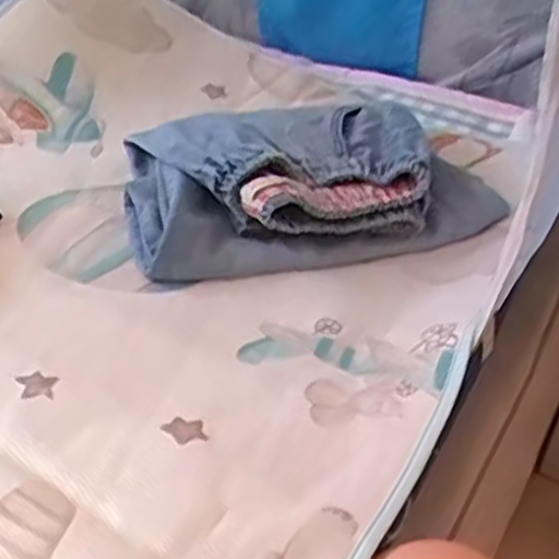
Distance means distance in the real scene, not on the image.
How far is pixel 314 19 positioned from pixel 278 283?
499 mm

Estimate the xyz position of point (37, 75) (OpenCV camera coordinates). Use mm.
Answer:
(-258, -217, 873)

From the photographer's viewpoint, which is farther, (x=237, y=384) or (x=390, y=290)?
(x=390, y=290)

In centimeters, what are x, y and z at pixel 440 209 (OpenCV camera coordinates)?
(14.1, -6.2, 73.1)

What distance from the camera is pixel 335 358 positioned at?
59.6cm

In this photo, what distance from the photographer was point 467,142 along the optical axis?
34.49 inches

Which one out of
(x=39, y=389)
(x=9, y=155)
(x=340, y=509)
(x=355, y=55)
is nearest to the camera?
(x=340, y=509)

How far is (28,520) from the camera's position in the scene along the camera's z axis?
0.46 meters

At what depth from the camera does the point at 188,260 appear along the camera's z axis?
2.109 feet

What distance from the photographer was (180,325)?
1.987 feet

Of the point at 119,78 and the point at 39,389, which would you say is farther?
the point at 119,78

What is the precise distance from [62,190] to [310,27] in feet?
1.39

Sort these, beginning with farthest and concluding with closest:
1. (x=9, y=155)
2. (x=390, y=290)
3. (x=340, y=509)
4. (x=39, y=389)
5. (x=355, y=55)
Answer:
(x=355, y=55) → (x=9, y=155) → (x=390, y=290) → (x=39, y=389) → (x=340, y=509)

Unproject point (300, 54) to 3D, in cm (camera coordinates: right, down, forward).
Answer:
(2.7, -29.0, 106.6)

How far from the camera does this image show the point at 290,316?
0.62m

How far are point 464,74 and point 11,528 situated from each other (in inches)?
29.62

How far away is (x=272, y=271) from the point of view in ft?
2.17

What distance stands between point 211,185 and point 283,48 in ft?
1.48

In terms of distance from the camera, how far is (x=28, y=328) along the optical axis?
59.2 centimetres

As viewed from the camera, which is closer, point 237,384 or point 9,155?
point 237,384

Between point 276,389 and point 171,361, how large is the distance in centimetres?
7.5

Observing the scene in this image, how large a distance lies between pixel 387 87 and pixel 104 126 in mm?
346

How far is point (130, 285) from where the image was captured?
25.33 inches
